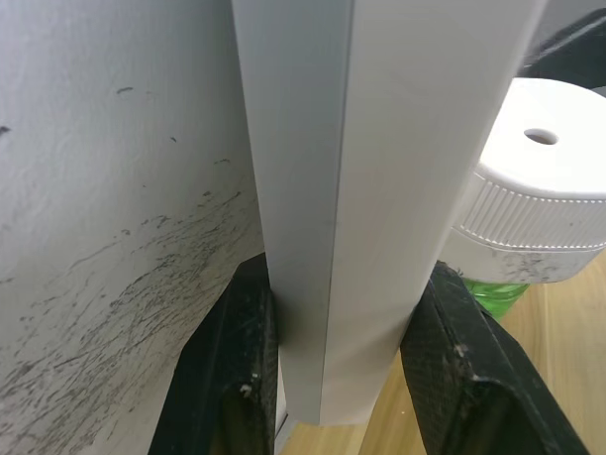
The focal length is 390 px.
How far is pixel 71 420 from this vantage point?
0.302 ft

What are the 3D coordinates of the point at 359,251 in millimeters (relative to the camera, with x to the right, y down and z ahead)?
(9, 4, 60)

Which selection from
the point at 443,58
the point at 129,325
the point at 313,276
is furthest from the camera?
the point at 129,325

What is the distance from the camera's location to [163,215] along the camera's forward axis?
8.6 cm

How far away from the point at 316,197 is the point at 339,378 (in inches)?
2.06

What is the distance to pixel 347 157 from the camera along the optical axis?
5.2 centimetres

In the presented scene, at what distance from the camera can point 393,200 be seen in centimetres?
5.5

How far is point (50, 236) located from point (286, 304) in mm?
44

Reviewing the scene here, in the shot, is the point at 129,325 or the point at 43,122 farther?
the point at 129,325

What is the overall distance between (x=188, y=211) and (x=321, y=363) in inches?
1.82

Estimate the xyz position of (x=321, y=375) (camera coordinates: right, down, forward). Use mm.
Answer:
(4, 34, 89)

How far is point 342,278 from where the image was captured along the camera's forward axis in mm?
64

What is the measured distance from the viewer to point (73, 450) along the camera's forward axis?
97mm

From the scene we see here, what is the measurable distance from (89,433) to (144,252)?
0.05 m

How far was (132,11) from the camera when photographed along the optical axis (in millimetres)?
62

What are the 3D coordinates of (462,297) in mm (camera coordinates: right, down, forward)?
(28, 12, 69)

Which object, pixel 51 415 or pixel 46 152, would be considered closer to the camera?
pixel 46 152

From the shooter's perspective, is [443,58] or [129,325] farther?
[129,325]

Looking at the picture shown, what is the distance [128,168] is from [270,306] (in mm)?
38

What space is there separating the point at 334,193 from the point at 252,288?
2.7 cm

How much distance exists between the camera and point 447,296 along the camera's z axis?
2.70 inches

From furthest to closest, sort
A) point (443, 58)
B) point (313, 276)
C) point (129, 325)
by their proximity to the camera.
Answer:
point (129, 325) → point (313, 276) → point (443, 58)

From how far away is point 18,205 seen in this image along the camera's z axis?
61 millimetres
